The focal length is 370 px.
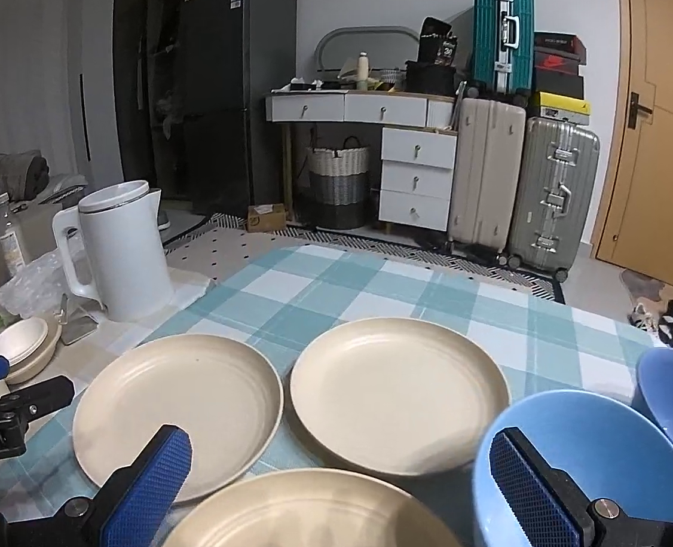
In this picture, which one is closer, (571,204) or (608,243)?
(571,204)

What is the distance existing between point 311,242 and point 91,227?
4.767 feet

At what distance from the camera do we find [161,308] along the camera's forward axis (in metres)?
0.55

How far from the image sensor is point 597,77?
155.1 cm

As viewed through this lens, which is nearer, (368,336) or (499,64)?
(368,336)

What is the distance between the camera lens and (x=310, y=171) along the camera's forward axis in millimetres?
2112

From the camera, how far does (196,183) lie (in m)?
2.48

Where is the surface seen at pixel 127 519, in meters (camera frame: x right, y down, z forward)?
(-0.049, 0.054, 0.059)

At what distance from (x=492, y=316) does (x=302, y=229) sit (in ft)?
5.60

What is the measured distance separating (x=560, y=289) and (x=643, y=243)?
0.99m

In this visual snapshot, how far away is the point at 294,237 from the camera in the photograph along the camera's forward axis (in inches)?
77.96

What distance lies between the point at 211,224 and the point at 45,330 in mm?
1839

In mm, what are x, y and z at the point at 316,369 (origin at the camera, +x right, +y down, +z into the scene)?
(-20, 95, 354)

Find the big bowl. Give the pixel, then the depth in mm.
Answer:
[614,452], 195 mm

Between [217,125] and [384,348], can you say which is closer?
[384,348]

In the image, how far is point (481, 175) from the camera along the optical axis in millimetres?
1670

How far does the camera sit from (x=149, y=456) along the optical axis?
7.8cm

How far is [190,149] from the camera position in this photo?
93.44 inches
